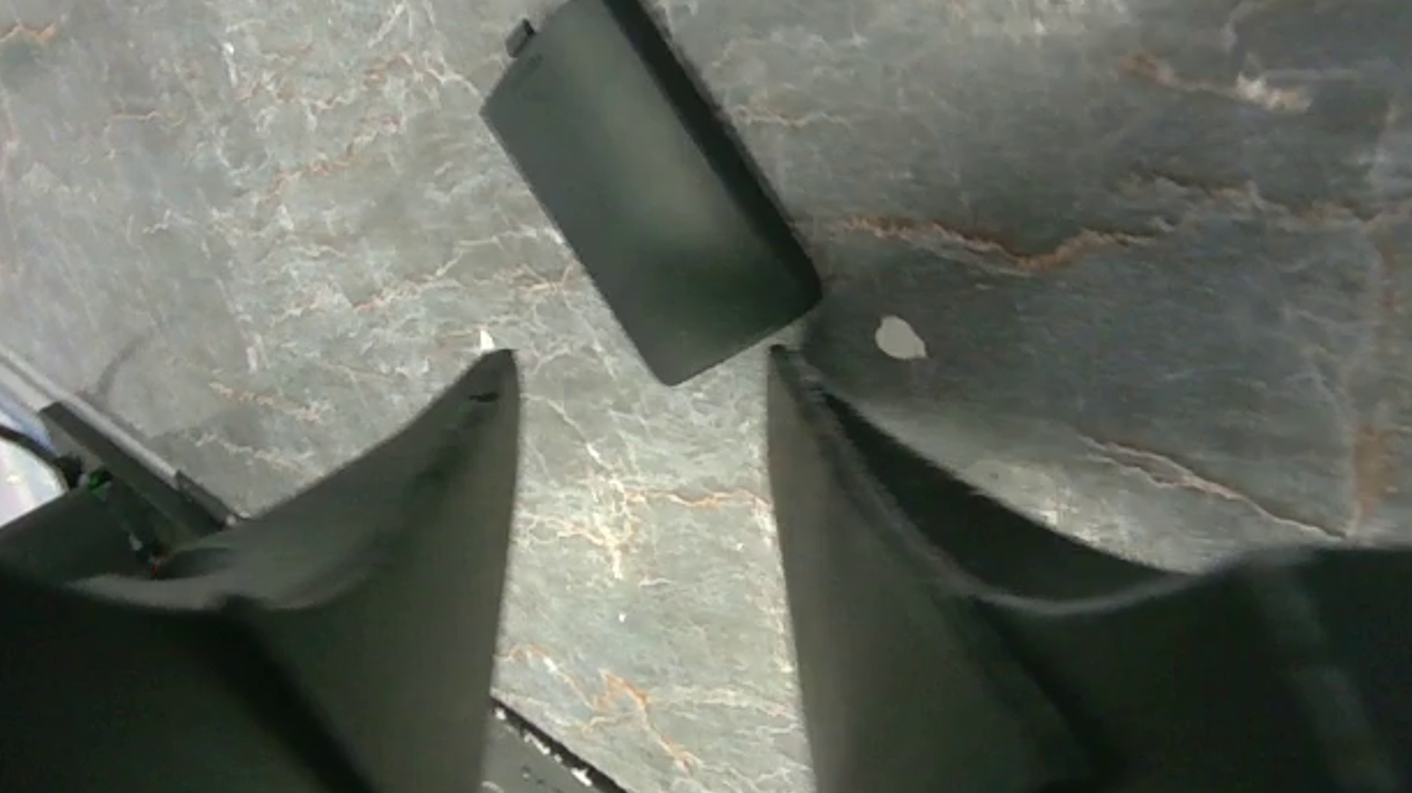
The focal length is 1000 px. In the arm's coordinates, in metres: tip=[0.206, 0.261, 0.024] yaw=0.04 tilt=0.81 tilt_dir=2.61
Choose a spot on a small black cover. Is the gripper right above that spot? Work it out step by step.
Small black cover: at (648, 172)
Going straight down, the gripper lands at: (689, 341)
Gap right in the picture ≈ -0.008 m
Gap up in the picture ≈ 0.026 m
Picture right, in the arm's axes = (cos(yaw), sin(yaw)) = (cos(0.04), sin(0.04)) = (0.999, 0.040)
Picture up, in the arm's axes = (-sin(yaw), cos(yaw)) = (-0.040, 0.999)
Move = gap right × picture right + gap up × picture up = -0.008 × (0.999, 0.040) + 0.026 × (-0.040, 0.999) = (-0.009, 0.026) m
Target = tip + move = (0.206, 0.261) + (-0.009, 0.026) = (0.197, 0.287) m
Distance to move = √((-0.009)² + 0.026²) = 0.028 m
Lined up (within 0.02 m)? 0.028 ≥ 0.02, so no
